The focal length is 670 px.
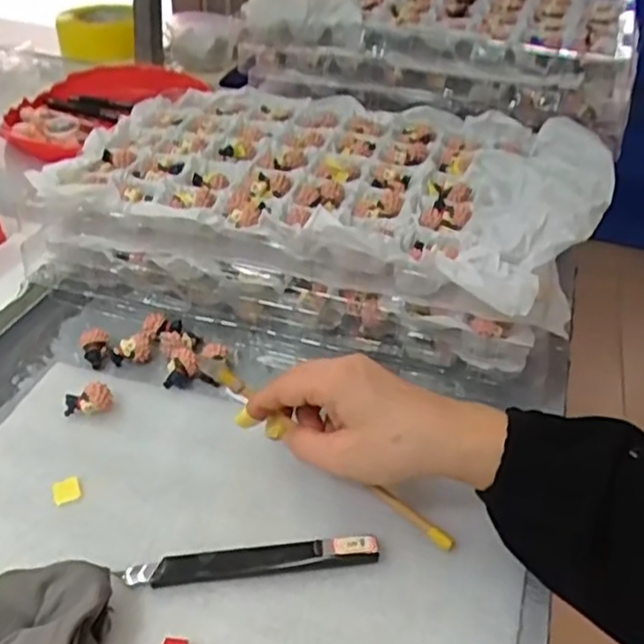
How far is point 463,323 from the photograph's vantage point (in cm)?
46.1

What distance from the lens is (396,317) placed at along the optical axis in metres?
0.47

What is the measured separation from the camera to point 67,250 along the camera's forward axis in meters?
0.54

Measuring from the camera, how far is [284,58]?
0.80 meters

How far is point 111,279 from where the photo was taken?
55.1 cm

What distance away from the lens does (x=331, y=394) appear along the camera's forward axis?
0.36 m

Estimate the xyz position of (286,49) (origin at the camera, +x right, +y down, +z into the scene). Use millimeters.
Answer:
(-42, -323, 797)

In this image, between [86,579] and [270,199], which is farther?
[270,199]

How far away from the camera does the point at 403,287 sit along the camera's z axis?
1.547ft

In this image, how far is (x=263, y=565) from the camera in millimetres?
362

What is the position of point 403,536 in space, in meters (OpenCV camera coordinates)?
(0.046, 0.121, 0.381)

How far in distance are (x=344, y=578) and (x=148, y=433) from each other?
16.5 cm

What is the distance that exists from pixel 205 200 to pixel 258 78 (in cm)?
36.6

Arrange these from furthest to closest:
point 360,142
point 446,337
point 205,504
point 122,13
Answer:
1. point 122,13
2. point 360,142
3. point 446,337
4. point 205,504

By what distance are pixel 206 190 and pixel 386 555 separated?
30.9 cm

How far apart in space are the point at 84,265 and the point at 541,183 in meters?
0.38

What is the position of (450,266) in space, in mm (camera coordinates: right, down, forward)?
(82, -35, 429)

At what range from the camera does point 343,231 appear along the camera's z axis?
1.463 feet

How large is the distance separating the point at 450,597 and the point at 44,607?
0.20 metres

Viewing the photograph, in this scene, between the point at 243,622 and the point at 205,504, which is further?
the point at 205,504

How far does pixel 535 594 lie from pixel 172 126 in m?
0.52

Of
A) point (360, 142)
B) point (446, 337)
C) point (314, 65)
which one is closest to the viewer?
point (446, 337)

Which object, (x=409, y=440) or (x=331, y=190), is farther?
(x=331, y=190)
